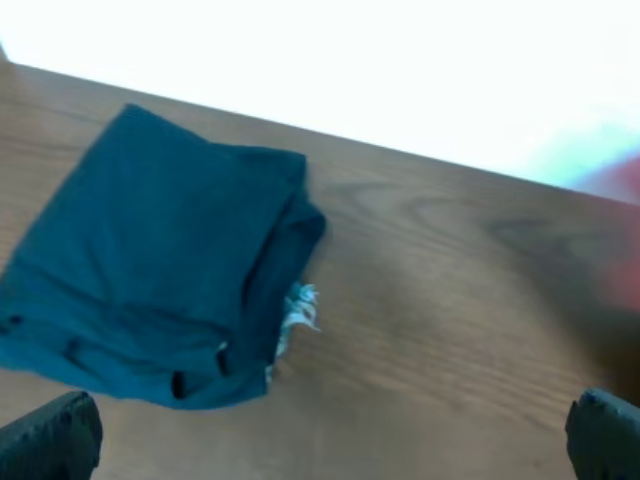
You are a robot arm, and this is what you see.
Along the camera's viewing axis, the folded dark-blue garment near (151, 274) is 43.3 centimetres out.
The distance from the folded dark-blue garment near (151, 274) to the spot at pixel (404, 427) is 28.6 centimetres.
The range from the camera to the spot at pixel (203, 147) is 52.3 centimetres.
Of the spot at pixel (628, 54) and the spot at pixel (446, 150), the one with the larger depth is the spot at pixel (446, 150).
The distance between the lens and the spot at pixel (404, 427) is 49.5 centimetres.
